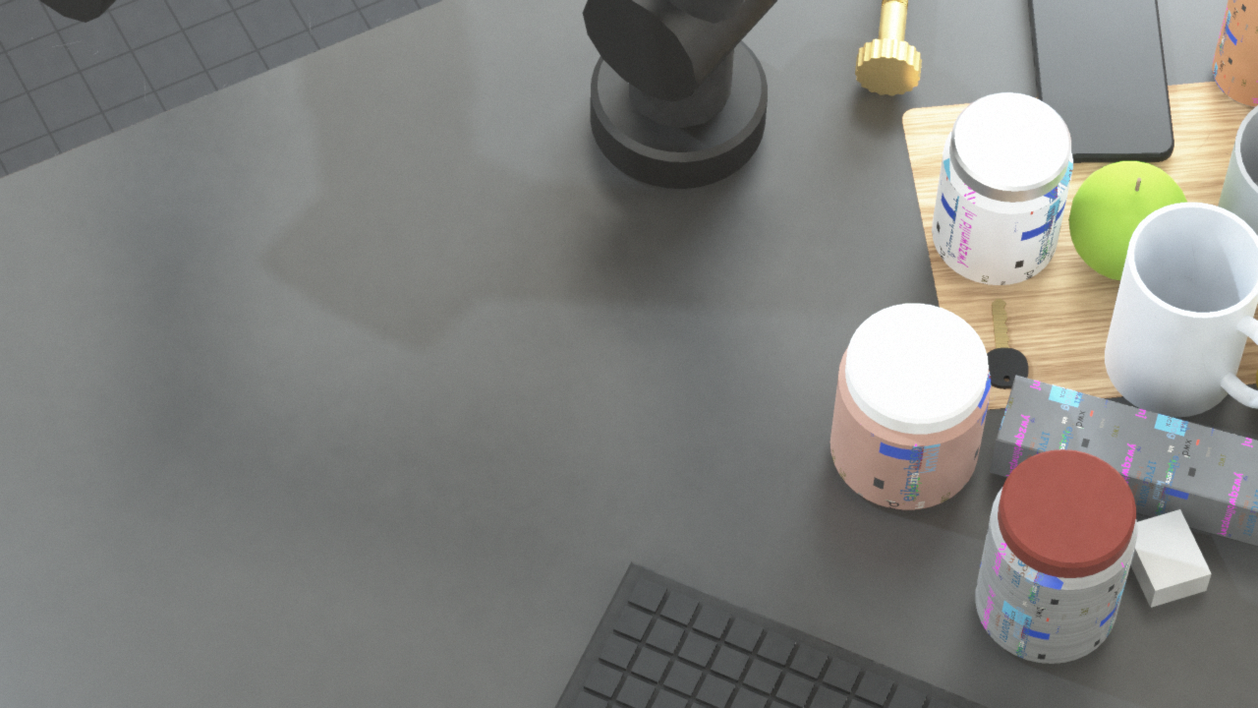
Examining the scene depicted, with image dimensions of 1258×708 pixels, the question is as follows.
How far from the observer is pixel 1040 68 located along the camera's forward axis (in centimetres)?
227.3

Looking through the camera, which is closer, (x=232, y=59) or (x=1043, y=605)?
(x=1043, y=605)

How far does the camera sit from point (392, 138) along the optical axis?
224.7cm

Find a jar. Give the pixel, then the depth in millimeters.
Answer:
(1002, 189), 2118 millimeters

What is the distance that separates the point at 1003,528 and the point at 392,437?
0.36m

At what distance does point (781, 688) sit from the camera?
2.04 metres

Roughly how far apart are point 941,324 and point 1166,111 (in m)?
0.27

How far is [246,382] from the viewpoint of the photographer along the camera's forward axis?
215.5 cm

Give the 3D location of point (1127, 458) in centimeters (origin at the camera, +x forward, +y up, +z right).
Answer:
(209.8, -5.7, 27.3)

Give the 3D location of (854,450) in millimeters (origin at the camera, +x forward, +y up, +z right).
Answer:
(2087, -53, 123)

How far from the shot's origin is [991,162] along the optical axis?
6.972 ft

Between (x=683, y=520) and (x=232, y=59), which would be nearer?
(x=683, y=520)

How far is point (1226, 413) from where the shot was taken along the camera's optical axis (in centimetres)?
215.7

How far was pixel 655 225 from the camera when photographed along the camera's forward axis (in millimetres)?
2218

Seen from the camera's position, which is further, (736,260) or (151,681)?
(736,260)

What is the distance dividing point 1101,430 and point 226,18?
1.50 metres

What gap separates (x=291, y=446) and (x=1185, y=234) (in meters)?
0.51

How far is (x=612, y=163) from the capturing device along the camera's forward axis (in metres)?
2.23
